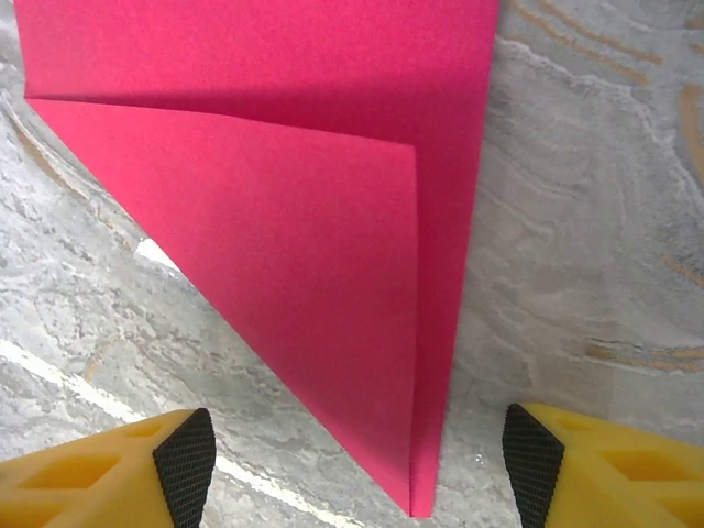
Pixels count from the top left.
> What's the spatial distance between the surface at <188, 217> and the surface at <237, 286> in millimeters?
18 mm
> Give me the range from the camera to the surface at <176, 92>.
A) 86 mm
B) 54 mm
A)
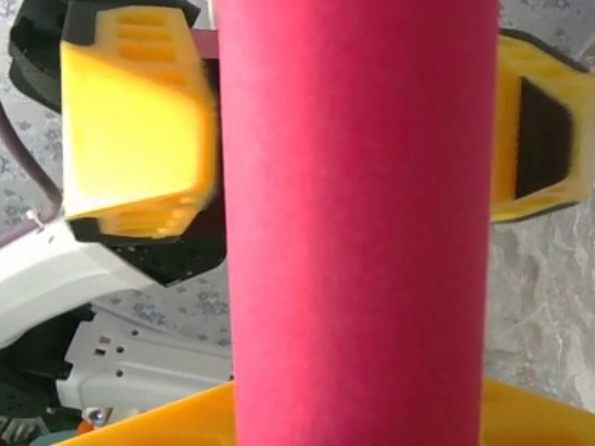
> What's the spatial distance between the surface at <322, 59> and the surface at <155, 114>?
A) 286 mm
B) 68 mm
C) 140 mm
B)
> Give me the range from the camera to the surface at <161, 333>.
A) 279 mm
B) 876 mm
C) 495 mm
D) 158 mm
C)
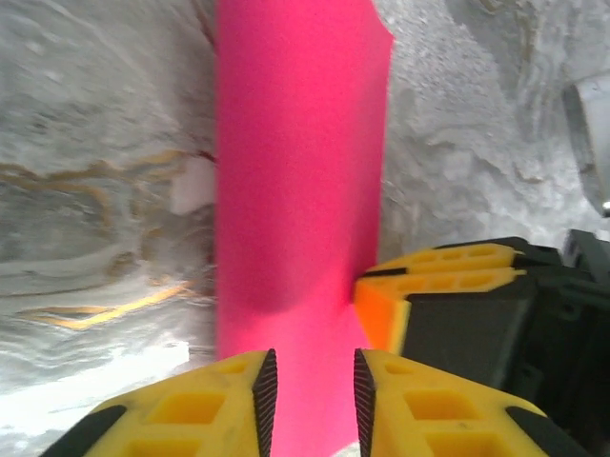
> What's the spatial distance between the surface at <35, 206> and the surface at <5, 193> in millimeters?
7 mm
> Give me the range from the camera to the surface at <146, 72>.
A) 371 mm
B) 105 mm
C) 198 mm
B)
